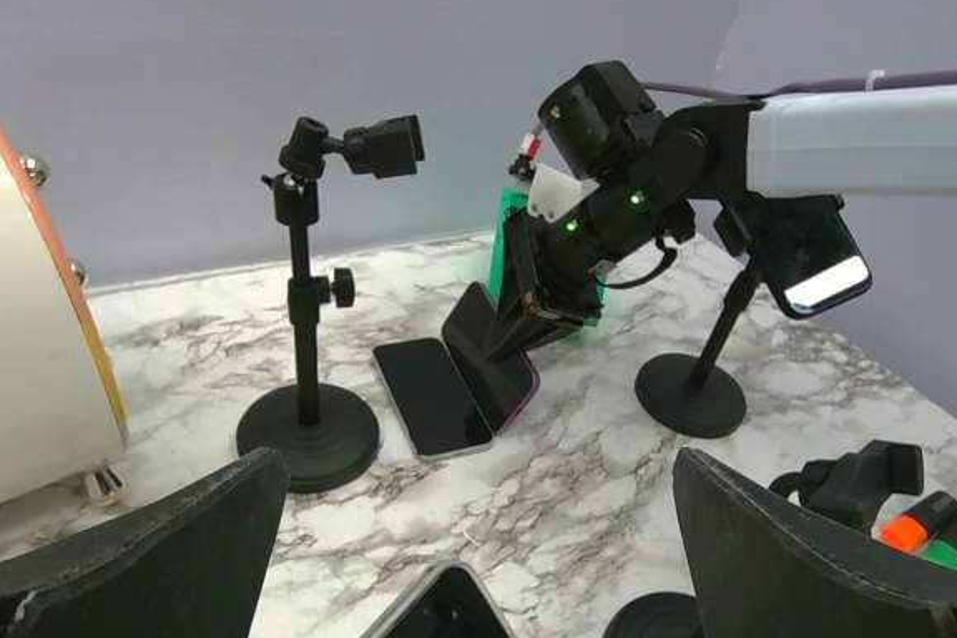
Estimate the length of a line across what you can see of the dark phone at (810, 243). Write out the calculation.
Physical span ≈ 7.5 cm
Endpoints: (758, 267), (846, 228)
Span in the image = √((846 - 758)² + (267 - 228)²) = 96 px
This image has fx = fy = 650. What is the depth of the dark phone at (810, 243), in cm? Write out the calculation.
Distance from the camera = focal length · physical span / span in the image = 650 · 7.5 / 96 = 50.8 cm
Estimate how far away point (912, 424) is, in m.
0.694
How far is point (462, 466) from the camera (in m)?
0.542
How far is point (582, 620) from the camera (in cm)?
45.5
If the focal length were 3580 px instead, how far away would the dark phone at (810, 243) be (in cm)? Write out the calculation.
Distance from the camera = focal length · physical span / span in the image = 3580 · 7.5 / 96 = 279.7 cm
